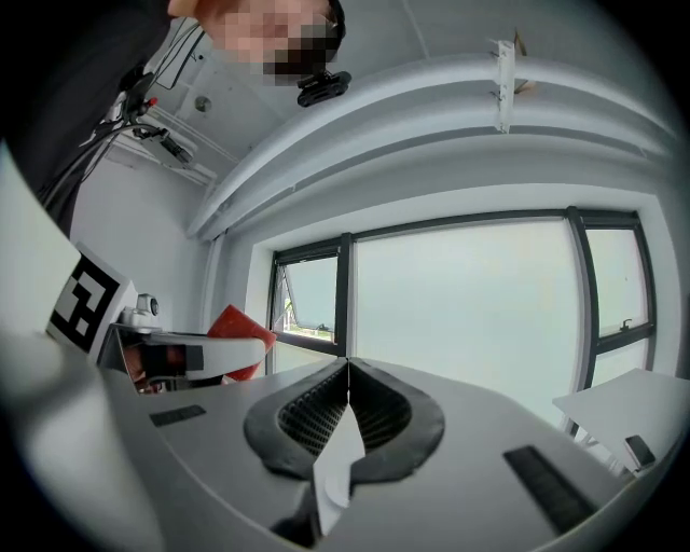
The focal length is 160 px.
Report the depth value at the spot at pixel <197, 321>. 167.4 cm
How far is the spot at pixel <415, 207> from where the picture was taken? 84.1 cm
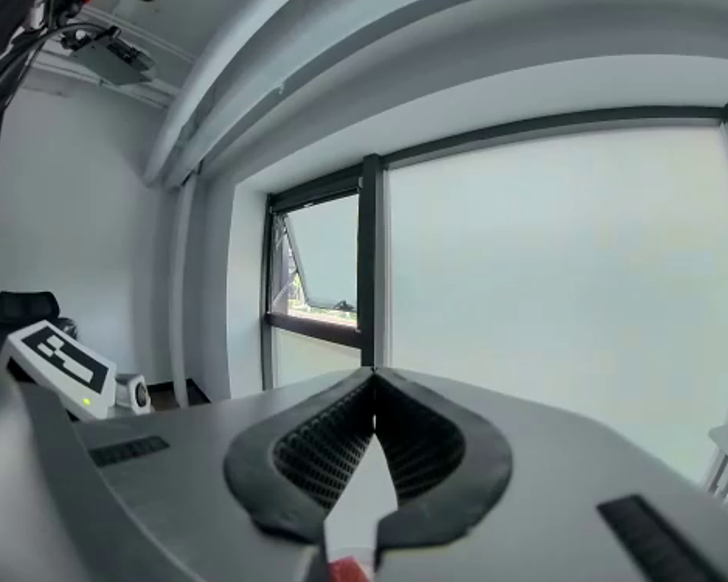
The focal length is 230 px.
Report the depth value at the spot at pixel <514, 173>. 72.6 cm
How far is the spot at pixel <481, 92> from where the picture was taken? 51.6 cm
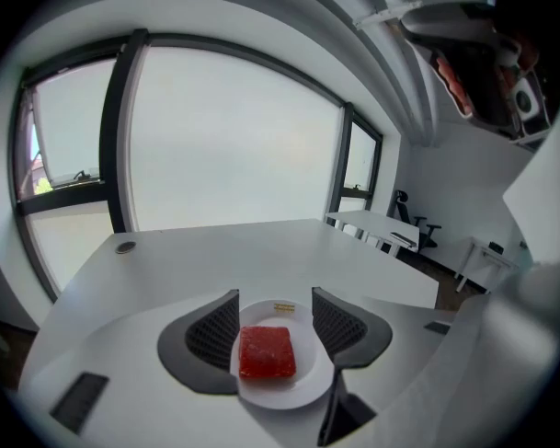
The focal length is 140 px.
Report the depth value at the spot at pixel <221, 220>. 85.1 cm
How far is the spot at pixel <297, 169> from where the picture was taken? 103.1 cm
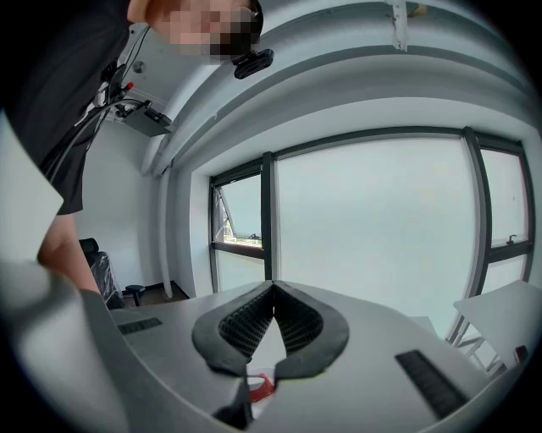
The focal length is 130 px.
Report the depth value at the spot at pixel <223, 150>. 98.1 cm
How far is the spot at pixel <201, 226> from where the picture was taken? 145.0 cm
